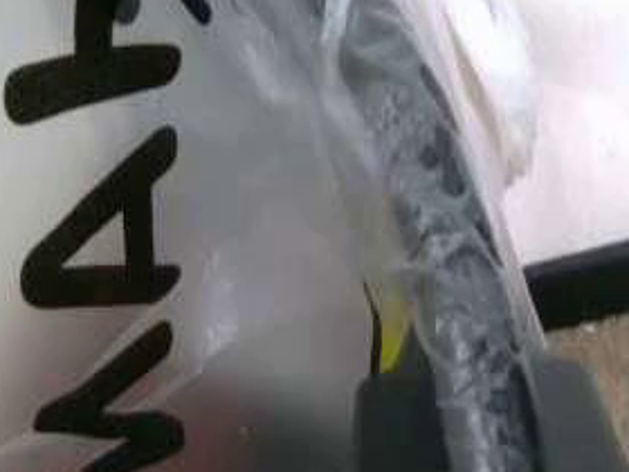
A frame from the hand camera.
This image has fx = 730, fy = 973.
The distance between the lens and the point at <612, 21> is 17 inches.
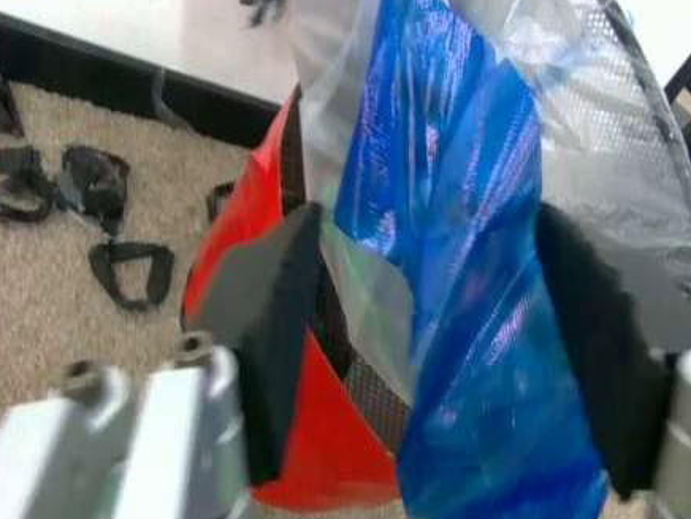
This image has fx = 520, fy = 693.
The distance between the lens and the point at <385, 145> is 5 inches.
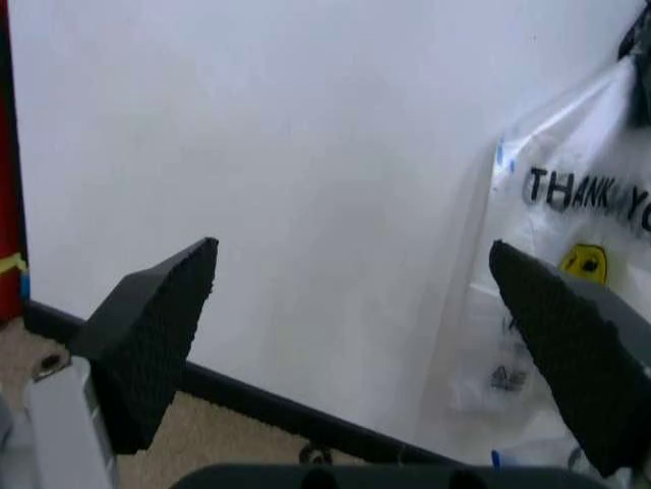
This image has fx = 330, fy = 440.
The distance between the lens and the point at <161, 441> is 20 inches.
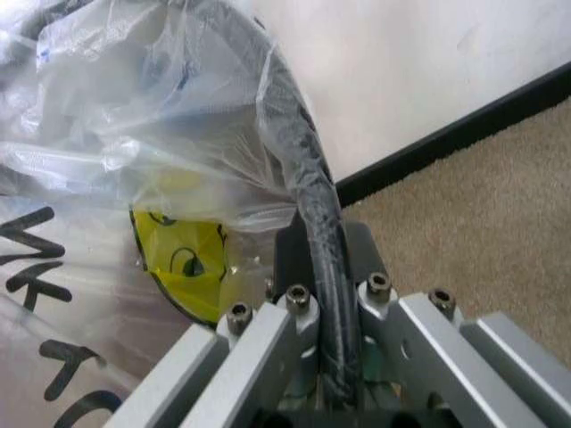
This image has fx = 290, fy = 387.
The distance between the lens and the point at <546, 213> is 16 inches.
